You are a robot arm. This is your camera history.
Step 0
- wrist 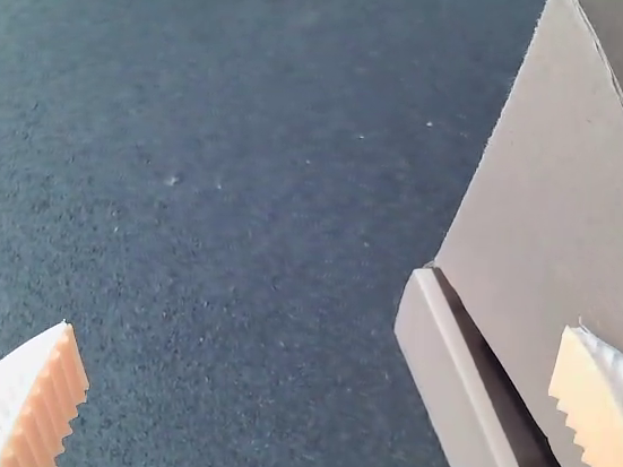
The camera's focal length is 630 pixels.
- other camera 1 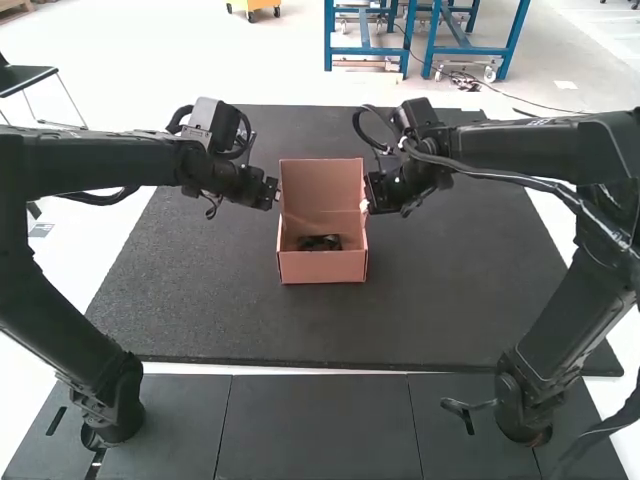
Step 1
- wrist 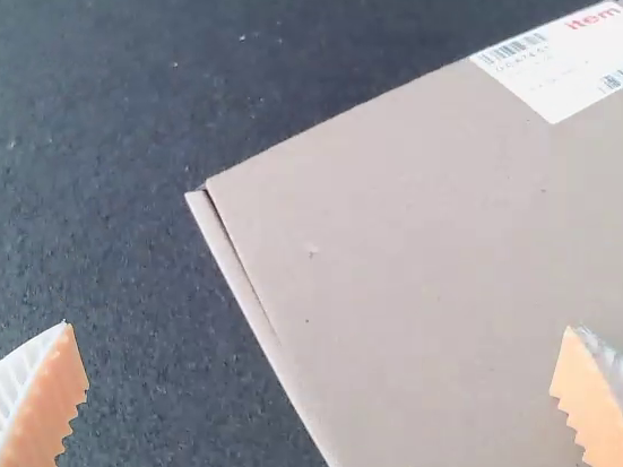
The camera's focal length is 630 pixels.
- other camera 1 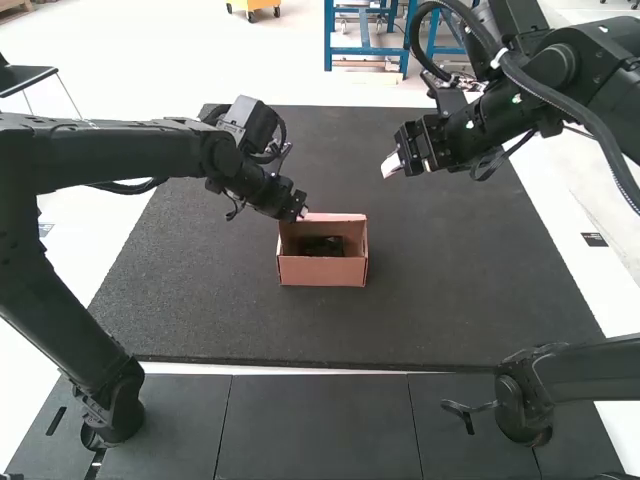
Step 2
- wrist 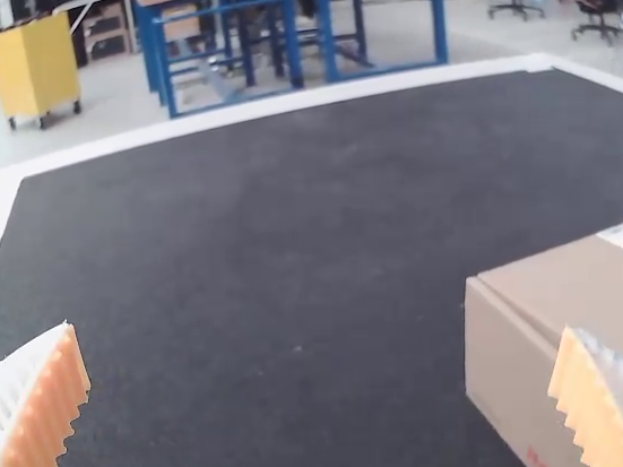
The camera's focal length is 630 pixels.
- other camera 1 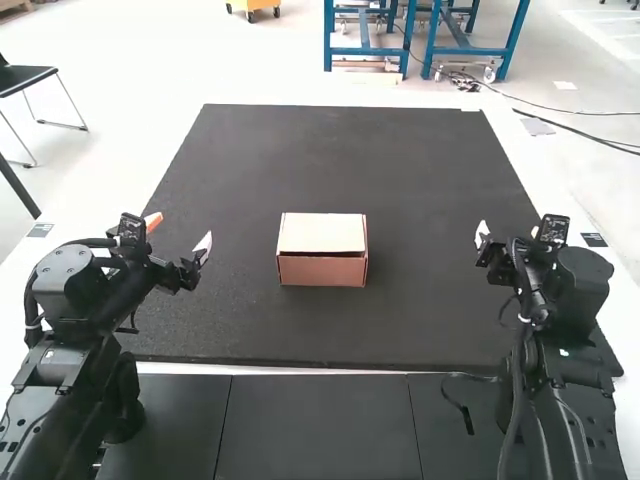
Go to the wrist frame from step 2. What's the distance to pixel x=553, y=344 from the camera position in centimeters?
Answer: about 27.7 cm
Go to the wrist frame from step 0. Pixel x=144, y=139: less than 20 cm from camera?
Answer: no
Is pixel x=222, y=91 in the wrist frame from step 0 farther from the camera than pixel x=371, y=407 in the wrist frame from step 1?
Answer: yes
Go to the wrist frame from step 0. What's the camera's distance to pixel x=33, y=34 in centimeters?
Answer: about 32.9 cm
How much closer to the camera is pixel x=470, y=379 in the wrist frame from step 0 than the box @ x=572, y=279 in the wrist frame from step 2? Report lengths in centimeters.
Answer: 13.5 cm
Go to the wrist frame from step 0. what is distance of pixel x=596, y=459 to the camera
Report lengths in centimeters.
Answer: about 9.9 cm
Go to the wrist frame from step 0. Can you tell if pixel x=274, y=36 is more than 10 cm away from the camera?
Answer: yes
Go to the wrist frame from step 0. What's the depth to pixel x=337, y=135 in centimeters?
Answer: about 30.0 cm
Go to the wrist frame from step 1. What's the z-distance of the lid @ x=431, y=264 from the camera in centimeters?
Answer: about 16.7 cm
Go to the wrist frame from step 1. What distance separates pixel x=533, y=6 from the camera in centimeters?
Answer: about 28.9 cm
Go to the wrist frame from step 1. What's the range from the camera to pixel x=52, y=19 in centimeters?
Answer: about 29.3 cm
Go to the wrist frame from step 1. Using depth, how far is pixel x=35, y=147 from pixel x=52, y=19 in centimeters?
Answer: about 7.5 cm
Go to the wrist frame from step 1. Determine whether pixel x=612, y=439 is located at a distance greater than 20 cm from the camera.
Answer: no
